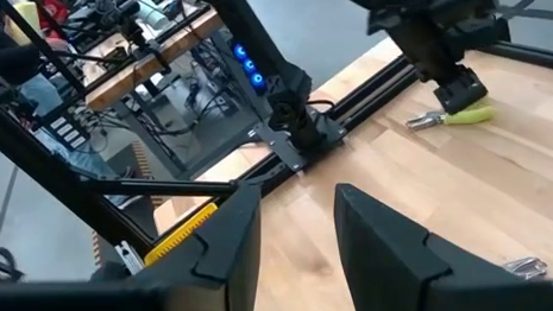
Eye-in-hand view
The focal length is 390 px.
nearest to cam (the point at (308,230)|the point at (175,118)): point at (308,230)
viewer distance to the point at (335,59) (cm): 264
the point at (489,169) z distance from camera (cm): 55
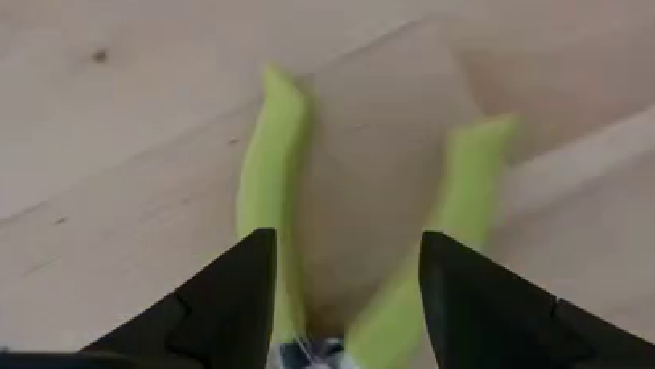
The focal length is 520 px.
nearest to cam (the point at (185,308)|the point at (126,289)): point at (185,308)
viewer distance to the pliers located at (279,195) (cm): 14
the point at (557,286) z distance from camera (cm): 15
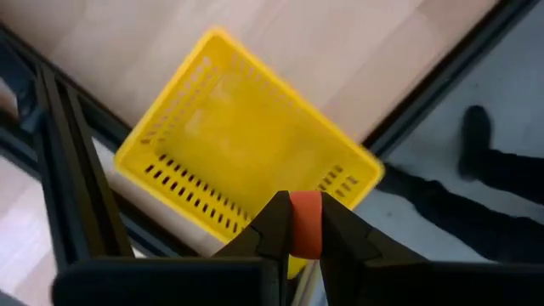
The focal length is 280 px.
nearest to cam (the orange stick located at (307,212)|the yellow bin located at (242,149)): orange stick
viewer distance to the point at (147,122) (cm): 17
the point at (121,189) z distance from camera (cm): 24
